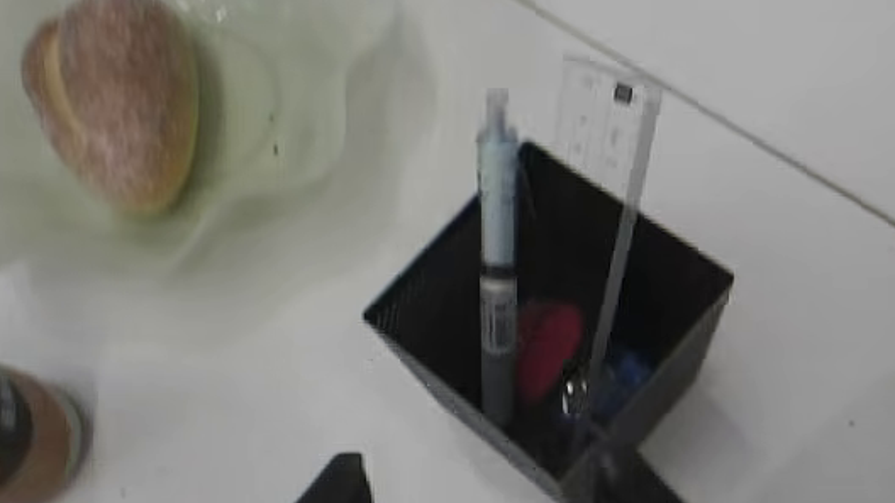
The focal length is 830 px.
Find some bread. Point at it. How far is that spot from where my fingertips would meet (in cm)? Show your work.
Where the fingertips would meet: pixel (476, 473), depth ≈ 12.1 cm
Bread: pixel (111, 77), depth ≈ 32.8 cm
Ahead = object depth - fingertip depth = 32.8 - 12.1 = 20.7 cm
Right of the fingertips ≈ -14.5 cm
Down from the fingertips ≈ -11.3 cm
Distance = √(ahead² + right² + down²) = √(20.7² + (-14.5)² + (-11.3)²) = 27.7 cm
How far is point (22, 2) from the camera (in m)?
0.387
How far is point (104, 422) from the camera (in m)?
0.343
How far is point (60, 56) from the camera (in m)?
0.337
